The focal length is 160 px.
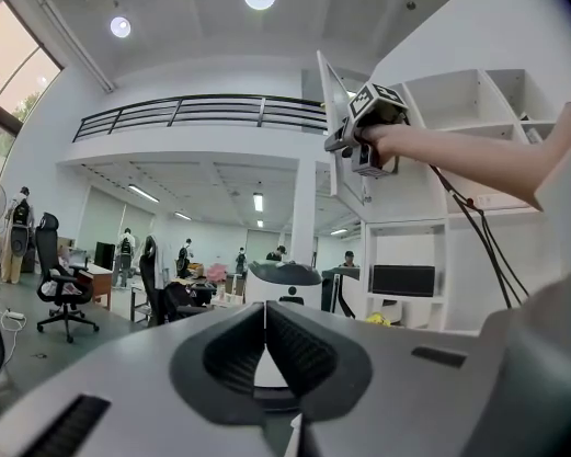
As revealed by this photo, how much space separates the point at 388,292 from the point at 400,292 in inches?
1.57

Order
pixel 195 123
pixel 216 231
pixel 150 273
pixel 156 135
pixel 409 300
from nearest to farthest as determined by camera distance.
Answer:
1. pixel 409 300
2. pixel 150 273
3. pixel 156 135
4. pixel 195 123
5. pixel 216 231

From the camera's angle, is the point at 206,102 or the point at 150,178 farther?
the point at 150,178

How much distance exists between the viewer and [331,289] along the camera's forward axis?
141.1 centimetres

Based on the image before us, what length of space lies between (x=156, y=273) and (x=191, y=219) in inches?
210.54

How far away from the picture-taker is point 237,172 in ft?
9.633

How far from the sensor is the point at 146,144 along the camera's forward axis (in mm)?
1859

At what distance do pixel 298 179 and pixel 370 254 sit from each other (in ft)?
5.242

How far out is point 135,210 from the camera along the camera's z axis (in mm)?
4526

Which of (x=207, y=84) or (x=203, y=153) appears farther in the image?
(x=207, y=84)

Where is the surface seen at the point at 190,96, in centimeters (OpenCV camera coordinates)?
(-167.8, -243.3, 222.2)

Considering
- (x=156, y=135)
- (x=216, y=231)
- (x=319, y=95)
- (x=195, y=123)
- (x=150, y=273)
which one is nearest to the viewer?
(x=150, y=273)

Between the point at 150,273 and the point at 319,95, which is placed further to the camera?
the point at 319,95

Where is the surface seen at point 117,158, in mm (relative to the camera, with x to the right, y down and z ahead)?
(-2925, -1249, 1916)

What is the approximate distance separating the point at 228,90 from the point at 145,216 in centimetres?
544.4

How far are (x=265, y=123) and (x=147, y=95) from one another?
9.247 ft

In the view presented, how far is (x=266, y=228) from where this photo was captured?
5.695 m

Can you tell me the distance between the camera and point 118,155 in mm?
1806

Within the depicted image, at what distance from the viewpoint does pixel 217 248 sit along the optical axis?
539.8 cm

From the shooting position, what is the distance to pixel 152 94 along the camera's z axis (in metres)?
2.197

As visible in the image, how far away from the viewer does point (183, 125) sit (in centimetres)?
215.4

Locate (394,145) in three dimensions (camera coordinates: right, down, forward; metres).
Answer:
(0.187, -0.138, 0.241)

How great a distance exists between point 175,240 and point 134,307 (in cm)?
417.6
